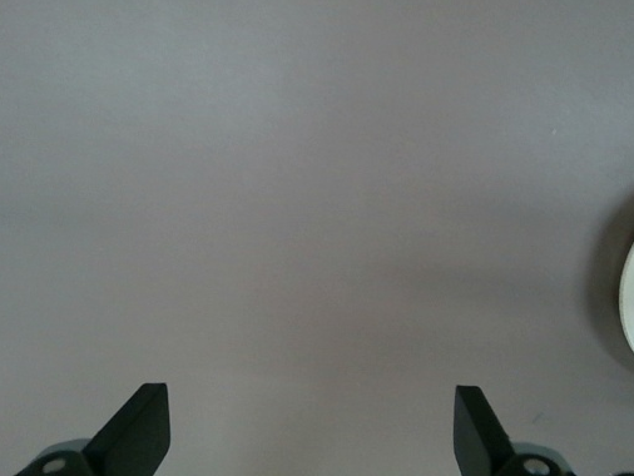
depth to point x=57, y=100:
58.9 centimeters
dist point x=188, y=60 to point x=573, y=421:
67.9 centimeters
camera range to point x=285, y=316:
63.0 centimeters
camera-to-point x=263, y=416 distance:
66.4 centimeters
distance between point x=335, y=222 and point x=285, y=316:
13.9 centimeters
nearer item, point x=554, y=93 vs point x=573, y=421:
point x=554, y=93
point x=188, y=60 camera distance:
56.9 centimeters
